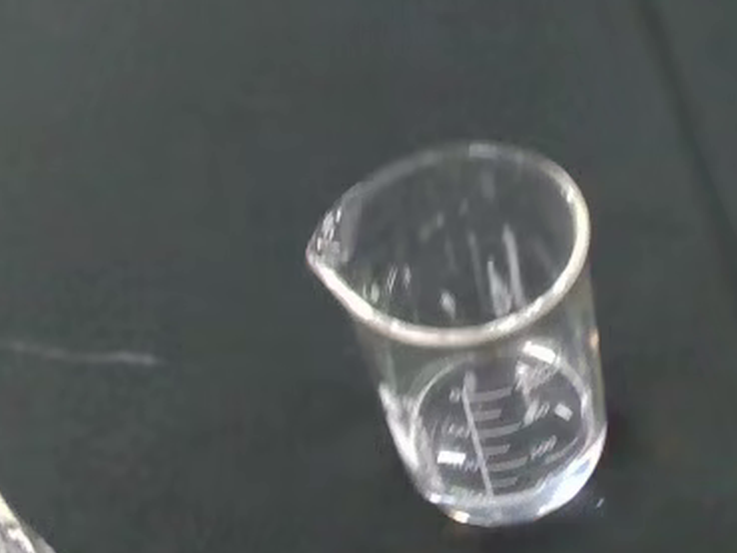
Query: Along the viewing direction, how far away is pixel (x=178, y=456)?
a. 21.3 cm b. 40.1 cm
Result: b.
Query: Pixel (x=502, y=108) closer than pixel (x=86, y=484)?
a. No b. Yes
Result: a.
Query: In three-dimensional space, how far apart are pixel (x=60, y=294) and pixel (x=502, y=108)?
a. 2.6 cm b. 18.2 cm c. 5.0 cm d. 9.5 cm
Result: b.
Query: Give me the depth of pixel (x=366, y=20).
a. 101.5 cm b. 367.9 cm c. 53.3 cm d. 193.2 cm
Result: c.
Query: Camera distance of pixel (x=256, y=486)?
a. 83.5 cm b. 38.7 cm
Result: b.
